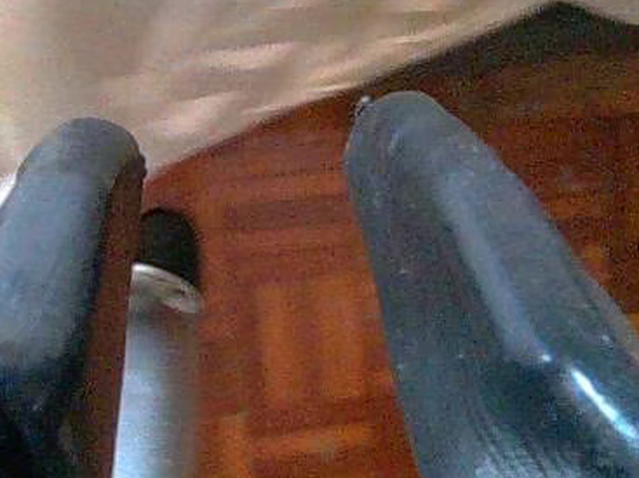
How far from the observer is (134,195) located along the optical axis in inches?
3.40

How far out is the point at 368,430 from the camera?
0.718 meters

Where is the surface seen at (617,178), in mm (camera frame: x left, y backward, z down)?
(-294, -736, -62)

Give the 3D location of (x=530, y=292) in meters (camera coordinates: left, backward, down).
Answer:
(-0.018, -0.062, 0.004)

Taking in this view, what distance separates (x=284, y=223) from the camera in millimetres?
660

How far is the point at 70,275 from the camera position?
2.37 inches

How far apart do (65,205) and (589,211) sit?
28.83 inches

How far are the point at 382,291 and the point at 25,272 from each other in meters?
0.045

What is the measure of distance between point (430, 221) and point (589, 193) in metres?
0.711

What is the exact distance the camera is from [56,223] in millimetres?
64

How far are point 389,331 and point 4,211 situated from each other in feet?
0.150

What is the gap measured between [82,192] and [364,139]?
4.1cm

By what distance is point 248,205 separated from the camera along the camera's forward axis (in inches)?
25.58

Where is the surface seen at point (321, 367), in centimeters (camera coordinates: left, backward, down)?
(0.1, -70.1, 12.7)

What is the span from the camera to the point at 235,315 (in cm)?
67.1

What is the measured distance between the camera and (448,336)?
0.224 feet

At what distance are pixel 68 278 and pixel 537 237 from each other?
4.3 cm

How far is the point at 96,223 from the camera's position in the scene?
2.63 inches
